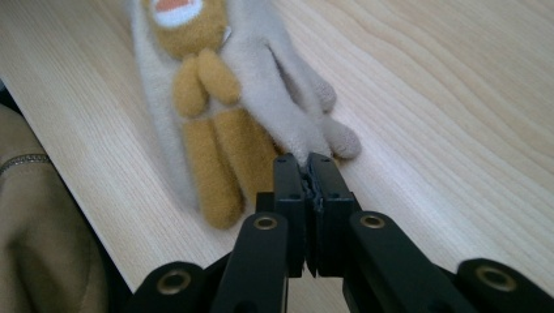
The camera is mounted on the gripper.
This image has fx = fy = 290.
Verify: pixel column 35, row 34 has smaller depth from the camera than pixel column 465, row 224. No.
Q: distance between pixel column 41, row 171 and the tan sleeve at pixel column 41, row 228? Around 3.9 cm.
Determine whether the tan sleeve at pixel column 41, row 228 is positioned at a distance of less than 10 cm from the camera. No.
